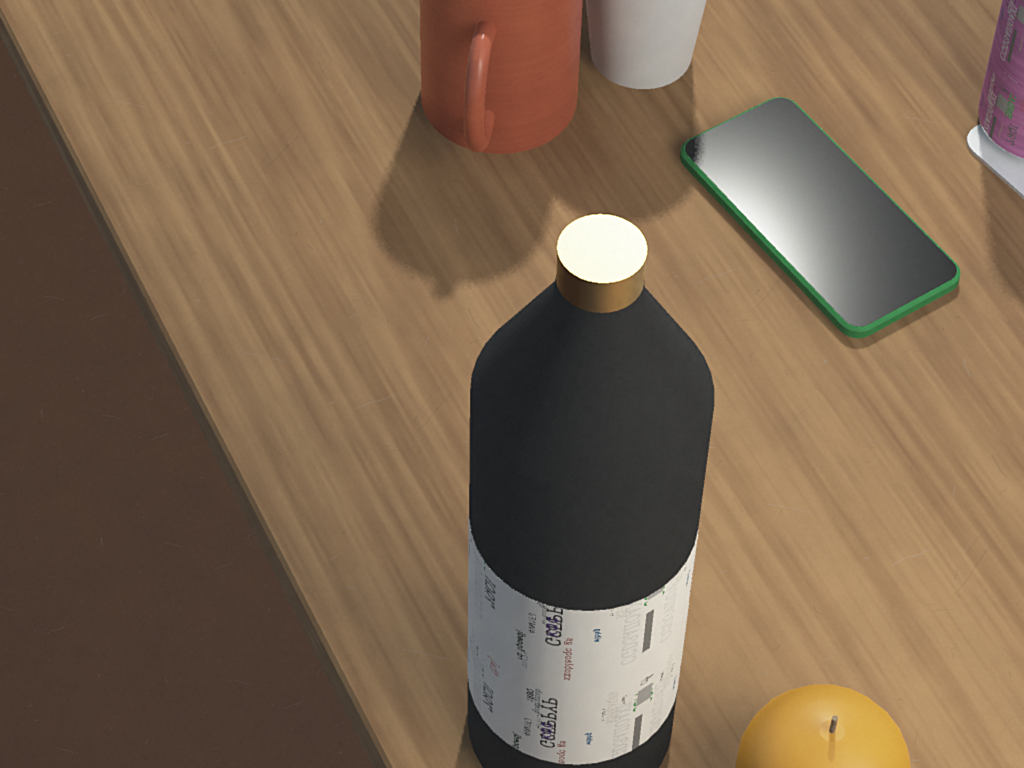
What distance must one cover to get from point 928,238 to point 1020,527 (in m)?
0.168

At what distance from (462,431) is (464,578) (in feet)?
0.268

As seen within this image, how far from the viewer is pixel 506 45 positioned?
126.3 cm

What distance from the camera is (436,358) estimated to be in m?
1.243

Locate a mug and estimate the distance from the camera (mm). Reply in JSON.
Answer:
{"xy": [500, 70], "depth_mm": 1276}

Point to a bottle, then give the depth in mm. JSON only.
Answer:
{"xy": [583, 514], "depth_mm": 924}

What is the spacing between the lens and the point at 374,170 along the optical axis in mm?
1315

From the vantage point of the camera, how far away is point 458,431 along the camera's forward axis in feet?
3.991

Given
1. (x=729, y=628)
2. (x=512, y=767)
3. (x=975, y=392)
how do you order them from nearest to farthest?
(x=512, y=767)
(x=729, y=628)
(x=975, y=392)

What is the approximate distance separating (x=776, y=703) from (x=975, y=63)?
1.462ft

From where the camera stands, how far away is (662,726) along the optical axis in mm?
1080

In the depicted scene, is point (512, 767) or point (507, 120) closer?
point (512, 767)

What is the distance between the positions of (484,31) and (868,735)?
0.397 meters

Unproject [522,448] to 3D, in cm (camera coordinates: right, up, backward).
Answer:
(0.4, -2.3, -91.4)

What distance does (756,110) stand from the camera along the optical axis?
133.4 centimetres

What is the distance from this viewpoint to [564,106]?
4.334 feet

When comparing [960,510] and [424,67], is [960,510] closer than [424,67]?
Yes

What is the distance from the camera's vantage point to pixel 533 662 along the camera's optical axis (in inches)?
39.77

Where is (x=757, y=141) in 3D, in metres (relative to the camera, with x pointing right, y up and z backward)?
(0.124, 0.123, -1.321)
